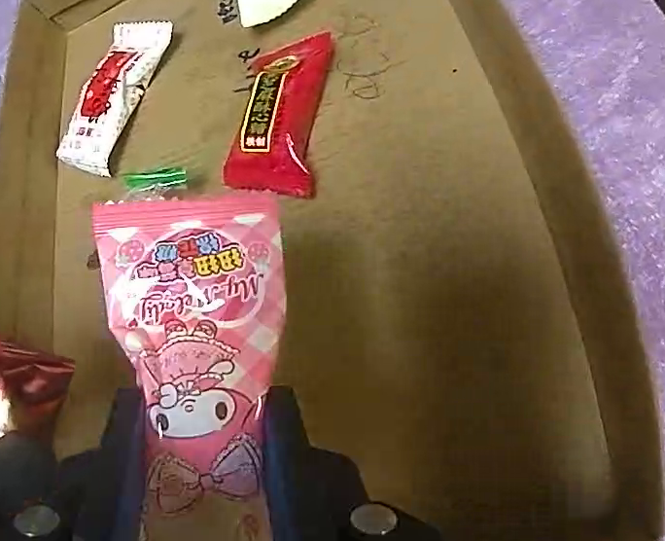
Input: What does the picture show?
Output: A black gripper is at a pink My Melody packet in a shallow cardboard box, with other wrapped snacks or candies nearby and a fuzzy purple surface outside the box.
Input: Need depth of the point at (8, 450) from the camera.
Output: 10.8 cm
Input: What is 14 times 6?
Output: 84
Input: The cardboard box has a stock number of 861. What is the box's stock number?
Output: 861
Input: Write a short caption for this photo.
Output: A gripper reaches for a wrapped treat in a cardboard box.
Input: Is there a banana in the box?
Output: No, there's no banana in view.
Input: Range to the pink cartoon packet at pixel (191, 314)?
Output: 11.9 cm
